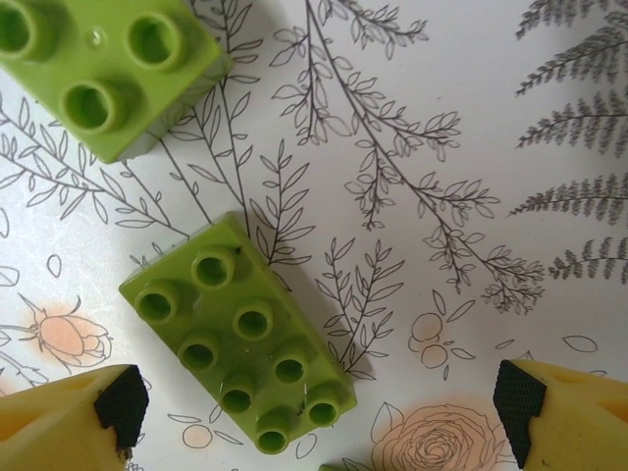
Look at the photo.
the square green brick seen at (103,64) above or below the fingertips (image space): above
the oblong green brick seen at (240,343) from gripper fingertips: 2.2 centimeters
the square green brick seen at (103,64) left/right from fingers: left by 3.9 centimeters
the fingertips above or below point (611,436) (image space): above
